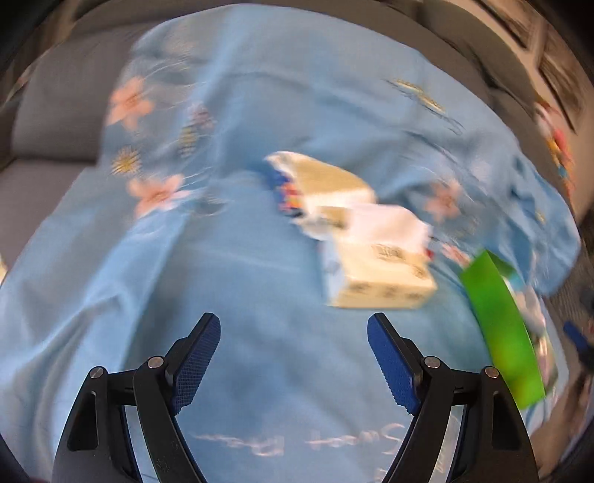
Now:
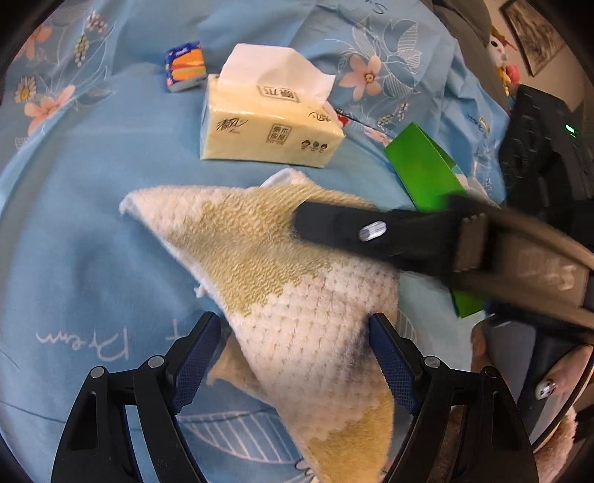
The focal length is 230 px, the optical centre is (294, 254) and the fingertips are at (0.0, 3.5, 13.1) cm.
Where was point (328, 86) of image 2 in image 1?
[424, 235]
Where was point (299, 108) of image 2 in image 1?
[406, 269]
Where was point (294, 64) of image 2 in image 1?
[401, 222]
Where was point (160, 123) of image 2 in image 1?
[285, 259]
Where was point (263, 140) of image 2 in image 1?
[378, 296]
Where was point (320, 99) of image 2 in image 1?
[418, 251]
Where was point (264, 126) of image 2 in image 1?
[381, 288]
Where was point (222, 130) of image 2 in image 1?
[352, 292]
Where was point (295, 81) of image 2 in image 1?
[400, 236]
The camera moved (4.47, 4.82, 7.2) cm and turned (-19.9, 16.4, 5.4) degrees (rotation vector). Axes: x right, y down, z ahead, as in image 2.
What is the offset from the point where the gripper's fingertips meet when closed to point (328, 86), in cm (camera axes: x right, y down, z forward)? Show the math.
In image 1: (424, 235)
Lens distortion: too large to triangulate
Estimated depth ≈ 18.9 cm
Right of the camera ≈ 3.5 cm
Down from the camera ≈ -17.4 cm
Offset = (right, down, depth) - fingertips = (3.5, -17.4, 18.9) - (0.0, 3.5, 13.1) = (3.5, -20.9, 5.8) cm
Between the fingers? no
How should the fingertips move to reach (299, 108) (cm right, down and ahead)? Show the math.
In image 1: (406, 269)
Lens distortion: too large to triangulate
Estimated depth ≈ 16.3 cm
Right of the camera ≈ 0.4 cm
Down from the camera ≈ -12.1 cm
Offset = (right, down, depth) - fingertips = (0.4, -12.1, 16.3) - (0.0, 3.5, 13.1) = (0.4, -15.6, 3.2) cm
Between the fingers? no
